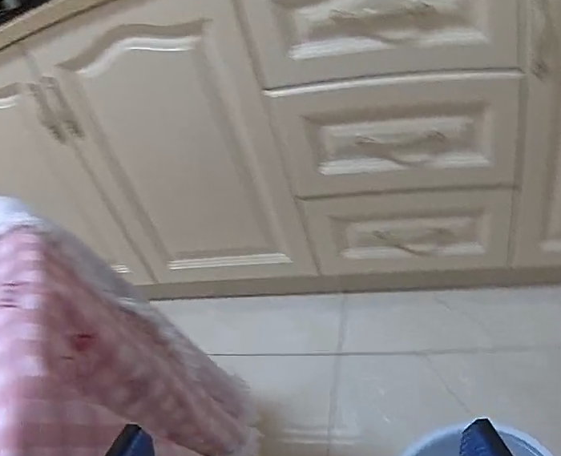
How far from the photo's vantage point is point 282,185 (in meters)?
0.922

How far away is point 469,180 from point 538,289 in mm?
365

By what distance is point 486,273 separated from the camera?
99.2 centimetres

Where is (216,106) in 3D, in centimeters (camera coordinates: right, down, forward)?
(-10.9, -20.8, 82.5)

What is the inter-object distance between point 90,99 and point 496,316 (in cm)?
92.2

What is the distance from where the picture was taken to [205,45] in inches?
29.31

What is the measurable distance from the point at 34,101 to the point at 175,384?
2.352 feet

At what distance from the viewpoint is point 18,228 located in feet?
1.072

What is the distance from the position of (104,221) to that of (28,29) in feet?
1.562

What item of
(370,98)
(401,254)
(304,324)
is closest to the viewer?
(370,98)

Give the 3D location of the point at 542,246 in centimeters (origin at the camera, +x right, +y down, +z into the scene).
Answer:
(52.8, 2.4, 90.3)

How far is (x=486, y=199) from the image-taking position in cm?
85.5

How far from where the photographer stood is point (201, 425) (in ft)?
1.385

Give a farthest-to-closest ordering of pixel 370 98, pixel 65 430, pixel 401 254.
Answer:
pixel 401 254
pixel 370 98
pixel 65 430

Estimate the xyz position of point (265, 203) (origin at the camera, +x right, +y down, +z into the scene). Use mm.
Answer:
(-29, -47, 961)

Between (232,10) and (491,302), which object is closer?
(232,10)

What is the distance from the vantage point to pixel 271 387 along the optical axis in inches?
39.44

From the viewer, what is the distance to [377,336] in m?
1.023

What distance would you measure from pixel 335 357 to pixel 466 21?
705 mm

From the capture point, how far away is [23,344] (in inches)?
9.20

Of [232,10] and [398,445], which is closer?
[232,10]

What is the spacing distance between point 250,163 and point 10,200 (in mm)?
563
